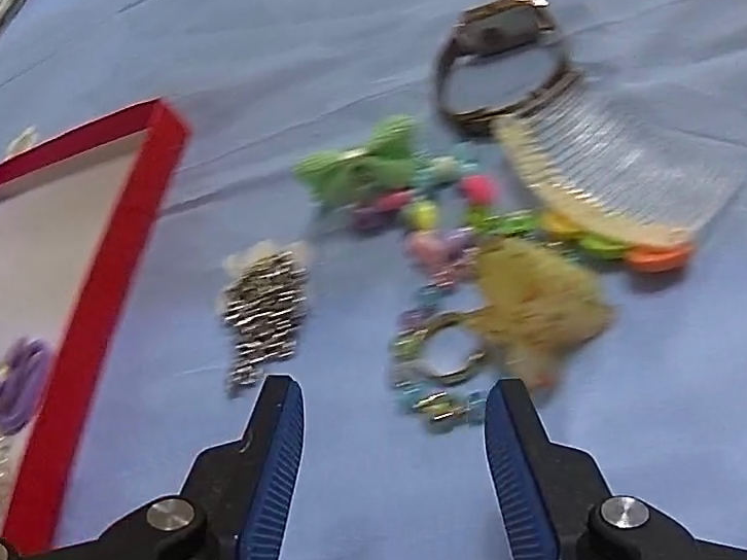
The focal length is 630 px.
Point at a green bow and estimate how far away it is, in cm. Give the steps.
Position in the image: (379, 168)
Opposite edges: (311, 193), (414, 145)
Size in the image = √((414 - 311)² + (193 - 145)²) = 114 px
Real size ≈ 4.2 cm
Depth = focal length · real size / size in the image = 630 · 4.2 / 114 = 23.2 cm
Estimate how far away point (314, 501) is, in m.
0.181
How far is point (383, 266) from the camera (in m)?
0.225
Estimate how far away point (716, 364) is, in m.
0.151
